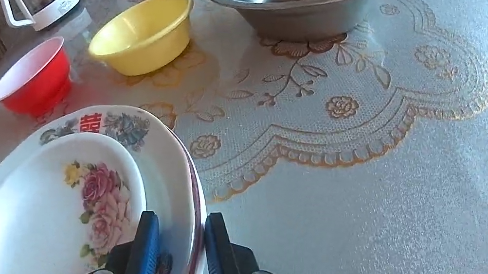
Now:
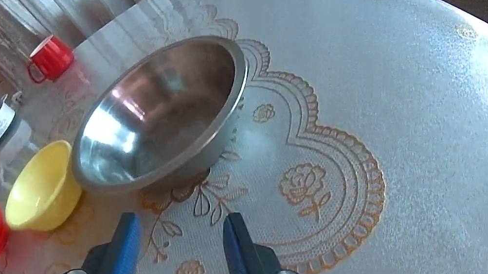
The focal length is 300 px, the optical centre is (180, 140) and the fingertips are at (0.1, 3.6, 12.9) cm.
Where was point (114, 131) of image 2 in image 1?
out of view
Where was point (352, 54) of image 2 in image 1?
out of view
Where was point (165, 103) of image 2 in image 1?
out of view
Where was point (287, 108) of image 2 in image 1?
[409, 11]
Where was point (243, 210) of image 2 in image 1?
[388, 66]
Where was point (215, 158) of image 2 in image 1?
[351, 26]
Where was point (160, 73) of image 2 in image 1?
out of view
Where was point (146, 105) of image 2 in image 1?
out of view
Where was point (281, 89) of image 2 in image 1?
out of view
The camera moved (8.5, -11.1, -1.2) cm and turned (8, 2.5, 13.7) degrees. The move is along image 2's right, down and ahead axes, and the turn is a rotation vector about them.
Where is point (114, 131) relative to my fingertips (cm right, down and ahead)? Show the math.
In image 1: out of view, so can't triangulate
Depth by eye ≈ 29.4 cm
Right of the camera = (x - centre x) · depth / focal length = (114 - 180) · 29.4 / 300 = -6.5 cm
Down from the camera = (y - centre y) · depth / focal length = (131 - 140) · 29.4 / 300 = -0.9 cm
Offset = (right, down, depth) - fingertips = (-6.5, -0.9, 29.4) - (0.1, 3.6, 12.9) = (-6.6, -4.5, 16.5) cm
Between the fingers? no
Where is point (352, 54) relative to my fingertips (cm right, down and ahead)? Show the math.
In image 1: out of view, so can't triangulate
Depth by eye ≈ 23.3 cm
Right of the camera ≈ 15.7 cm
Down from the camera ≈ -7.9 cm
Offset = (right, down, depth) - fingertips = (15.7, -7.9, 23.3) - (0.1, 3.6, 12.9) = (15.6, -11.5, 10.4) cm
Between the fingers? no
